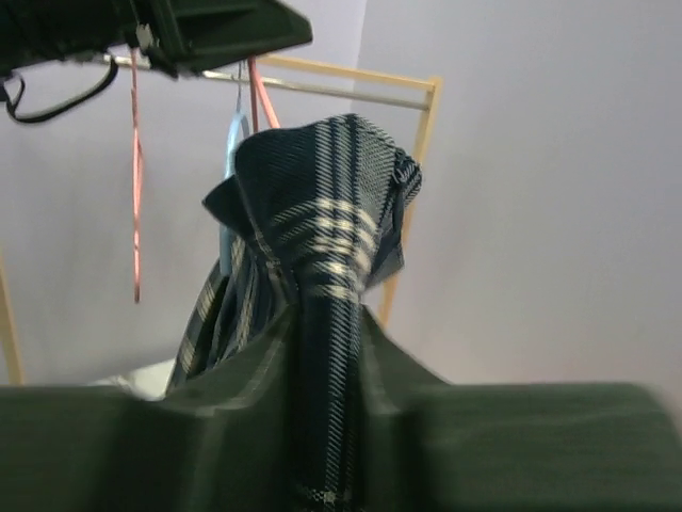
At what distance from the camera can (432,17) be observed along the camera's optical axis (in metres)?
0.759

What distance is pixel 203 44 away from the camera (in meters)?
0.243

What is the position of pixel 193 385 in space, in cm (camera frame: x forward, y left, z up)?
(8.0, 2.9, -2.4)

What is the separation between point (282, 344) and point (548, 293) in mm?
667

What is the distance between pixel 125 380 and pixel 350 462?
81.9cm

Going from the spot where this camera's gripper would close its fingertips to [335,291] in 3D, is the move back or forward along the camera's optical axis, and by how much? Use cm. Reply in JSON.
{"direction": "back", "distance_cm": 2.8}

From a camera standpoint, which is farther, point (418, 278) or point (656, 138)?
point (418, 278)

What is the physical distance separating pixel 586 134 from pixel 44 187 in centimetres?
80.3

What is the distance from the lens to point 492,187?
721mm

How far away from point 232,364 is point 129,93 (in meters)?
0.696

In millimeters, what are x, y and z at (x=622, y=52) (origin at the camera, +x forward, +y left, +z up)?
(543, -367, 270)

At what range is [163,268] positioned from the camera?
79.2cm

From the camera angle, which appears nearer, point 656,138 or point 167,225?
point 656,138

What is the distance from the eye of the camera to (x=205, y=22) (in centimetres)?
24.2

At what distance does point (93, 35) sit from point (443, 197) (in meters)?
0.659

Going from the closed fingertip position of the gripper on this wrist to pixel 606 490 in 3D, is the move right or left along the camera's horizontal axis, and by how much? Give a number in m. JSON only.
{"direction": "right", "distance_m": 0.025}

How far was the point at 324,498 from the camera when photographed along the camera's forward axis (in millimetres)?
101

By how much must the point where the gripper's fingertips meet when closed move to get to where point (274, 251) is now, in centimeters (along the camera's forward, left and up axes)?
(-1.2, 1.7, 2.2)

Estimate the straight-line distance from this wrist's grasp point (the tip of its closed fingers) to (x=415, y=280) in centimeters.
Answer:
75.4

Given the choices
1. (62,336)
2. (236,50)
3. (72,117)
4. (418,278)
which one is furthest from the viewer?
(418,278)

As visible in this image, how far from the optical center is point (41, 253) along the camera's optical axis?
0.652 meters

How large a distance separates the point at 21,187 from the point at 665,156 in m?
0.886

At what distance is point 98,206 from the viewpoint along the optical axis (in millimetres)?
678

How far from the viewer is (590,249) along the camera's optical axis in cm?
61.5

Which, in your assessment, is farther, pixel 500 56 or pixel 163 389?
pixel 163 389

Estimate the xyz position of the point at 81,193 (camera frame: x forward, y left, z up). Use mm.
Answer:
(656, 415, 102)

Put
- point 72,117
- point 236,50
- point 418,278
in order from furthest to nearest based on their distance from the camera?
point 418,278, point 72,117, point 236,50
